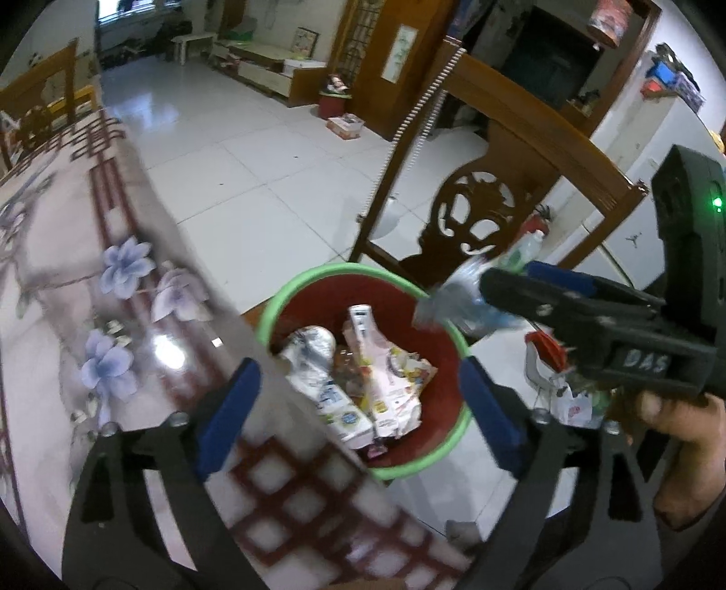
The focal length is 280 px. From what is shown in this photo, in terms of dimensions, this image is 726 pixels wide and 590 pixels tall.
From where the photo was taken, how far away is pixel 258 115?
1779mm

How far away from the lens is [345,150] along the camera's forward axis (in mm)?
1745

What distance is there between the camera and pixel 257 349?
200 millimetres

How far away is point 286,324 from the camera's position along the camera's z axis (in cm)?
30.2

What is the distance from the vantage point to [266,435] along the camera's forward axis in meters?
0.149

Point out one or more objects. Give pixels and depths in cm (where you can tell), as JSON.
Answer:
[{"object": "paper cup", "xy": [311, 345], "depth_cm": 31.1}, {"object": "bag", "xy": [458, 300]}]

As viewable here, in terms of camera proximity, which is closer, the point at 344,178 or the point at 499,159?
the point at 499,159

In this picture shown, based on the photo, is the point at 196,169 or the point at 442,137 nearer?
the point at 196,169

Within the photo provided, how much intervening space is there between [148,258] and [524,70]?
397.6 cm

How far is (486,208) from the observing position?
17.31 inches

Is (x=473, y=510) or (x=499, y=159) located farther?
(x=473, y=510)

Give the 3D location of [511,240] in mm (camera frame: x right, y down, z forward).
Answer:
(265, -78, 439)

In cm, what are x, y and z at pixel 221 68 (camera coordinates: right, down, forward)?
(-160.9, -249.1, 218.2)

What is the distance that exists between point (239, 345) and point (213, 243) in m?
1.055

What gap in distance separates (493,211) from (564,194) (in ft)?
4.637

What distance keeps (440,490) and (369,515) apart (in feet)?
2.964

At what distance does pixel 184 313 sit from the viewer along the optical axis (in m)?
0.174

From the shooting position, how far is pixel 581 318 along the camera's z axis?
0.249ft
